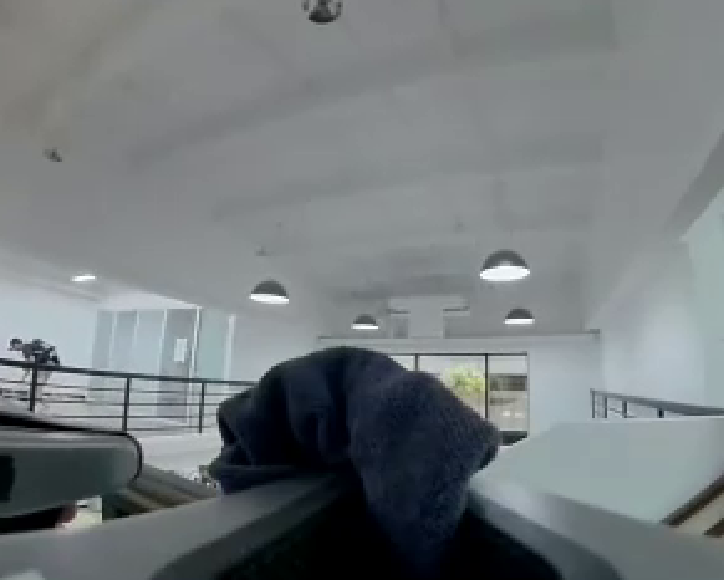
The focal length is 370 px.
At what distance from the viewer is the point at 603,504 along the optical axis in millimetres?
1313

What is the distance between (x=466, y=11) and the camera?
223.5 centimetres

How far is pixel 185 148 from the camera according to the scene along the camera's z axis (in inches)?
155.22

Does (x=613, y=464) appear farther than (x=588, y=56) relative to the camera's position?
No

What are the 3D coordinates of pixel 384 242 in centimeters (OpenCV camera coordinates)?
(33.4, -71.5, 558.8)

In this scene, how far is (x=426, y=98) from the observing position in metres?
3.137

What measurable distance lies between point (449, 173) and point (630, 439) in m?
3.476

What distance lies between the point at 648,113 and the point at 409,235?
379.8 centimetres

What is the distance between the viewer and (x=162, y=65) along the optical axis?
2.822 meters

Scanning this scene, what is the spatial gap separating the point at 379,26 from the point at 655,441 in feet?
10.240

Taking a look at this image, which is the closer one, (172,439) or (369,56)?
(369,56)

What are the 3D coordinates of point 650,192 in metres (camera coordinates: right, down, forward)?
(1.963, -0.672, 2.091)

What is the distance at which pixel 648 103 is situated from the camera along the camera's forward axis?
185.8cm

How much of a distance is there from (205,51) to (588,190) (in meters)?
4.427

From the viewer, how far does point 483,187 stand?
171.17 inches

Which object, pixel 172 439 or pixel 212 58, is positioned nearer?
pixel 212 58

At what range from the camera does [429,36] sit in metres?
2.493

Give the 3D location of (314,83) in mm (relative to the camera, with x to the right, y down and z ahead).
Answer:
(-442, -1823, 3072)

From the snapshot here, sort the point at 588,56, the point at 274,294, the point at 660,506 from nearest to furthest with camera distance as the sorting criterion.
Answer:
the point at 660,506 → the point at 588,56 → the point at 274,294

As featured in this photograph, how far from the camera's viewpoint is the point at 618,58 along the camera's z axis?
89.90 inches

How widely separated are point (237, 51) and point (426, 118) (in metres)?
1.805

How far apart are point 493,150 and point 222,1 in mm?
2877

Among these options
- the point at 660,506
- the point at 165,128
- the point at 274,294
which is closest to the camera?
the point at 660,506
